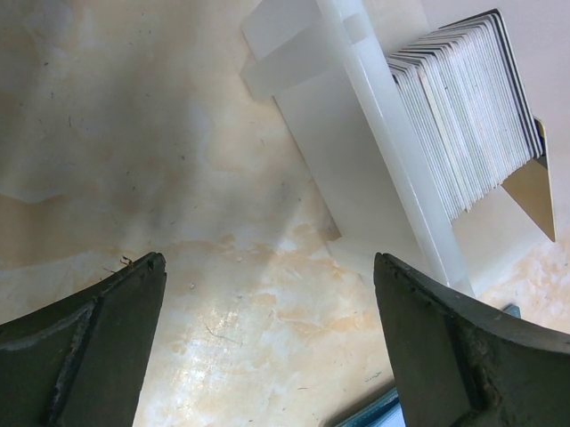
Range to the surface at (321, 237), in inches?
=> 7.8
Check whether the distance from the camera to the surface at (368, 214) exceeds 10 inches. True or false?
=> False.
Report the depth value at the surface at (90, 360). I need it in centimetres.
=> 8.7
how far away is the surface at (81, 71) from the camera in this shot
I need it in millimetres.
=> 145
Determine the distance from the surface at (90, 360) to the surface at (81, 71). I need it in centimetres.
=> 11.2
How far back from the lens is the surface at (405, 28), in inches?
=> 8.1
